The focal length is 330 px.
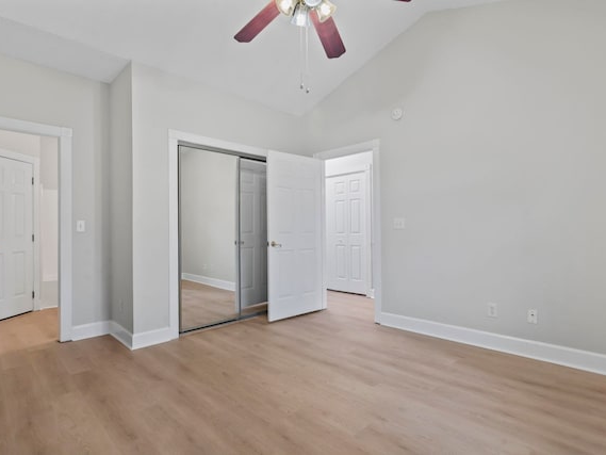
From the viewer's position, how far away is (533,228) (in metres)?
2.83

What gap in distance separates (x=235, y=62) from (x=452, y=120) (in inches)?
93.5

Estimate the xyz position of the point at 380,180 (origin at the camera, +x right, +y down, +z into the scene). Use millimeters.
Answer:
(932, -560, 3874)

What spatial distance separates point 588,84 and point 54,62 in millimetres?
4785

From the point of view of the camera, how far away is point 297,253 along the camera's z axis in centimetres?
430

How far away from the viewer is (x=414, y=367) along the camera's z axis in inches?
106

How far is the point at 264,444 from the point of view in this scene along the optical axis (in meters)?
1.76

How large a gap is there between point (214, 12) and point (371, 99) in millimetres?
1947

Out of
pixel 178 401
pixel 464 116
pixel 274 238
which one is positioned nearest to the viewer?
pixel 178 401

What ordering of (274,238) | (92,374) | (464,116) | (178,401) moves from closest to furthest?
(178,401) < (92,374) < (464,116) < (274,238)

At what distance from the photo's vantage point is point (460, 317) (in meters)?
3.26

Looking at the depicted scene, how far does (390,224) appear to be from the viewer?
380cm

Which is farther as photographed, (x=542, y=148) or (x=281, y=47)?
(x=281, y=47)

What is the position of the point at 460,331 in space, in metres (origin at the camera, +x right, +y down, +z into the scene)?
(1.59, 1.05, 3.25)

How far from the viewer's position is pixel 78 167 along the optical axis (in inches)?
139

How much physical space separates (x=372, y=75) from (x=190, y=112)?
2184 millimetres

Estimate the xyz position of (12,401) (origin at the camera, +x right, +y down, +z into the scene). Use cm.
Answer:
(-195, 117, 226)

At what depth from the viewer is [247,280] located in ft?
14.2

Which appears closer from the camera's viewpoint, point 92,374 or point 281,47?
point 92,374

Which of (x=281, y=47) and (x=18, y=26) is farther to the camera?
(x=281, y=47)

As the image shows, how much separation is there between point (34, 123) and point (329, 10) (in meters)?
3.00

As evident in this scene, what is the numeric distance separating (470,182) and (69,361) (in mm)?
4028

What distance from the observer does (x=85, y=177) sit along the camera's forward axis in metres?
3.57
